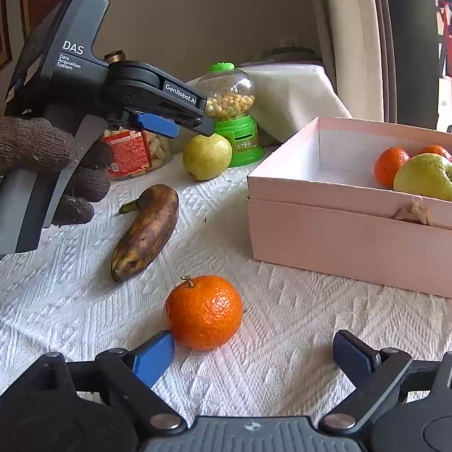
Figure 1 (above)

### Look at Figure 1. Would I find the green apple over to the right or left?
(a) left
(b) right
b

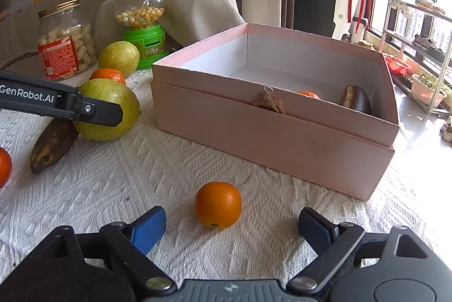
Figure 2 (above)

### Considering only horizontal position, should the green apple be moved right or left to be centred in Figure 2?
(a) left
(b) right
b

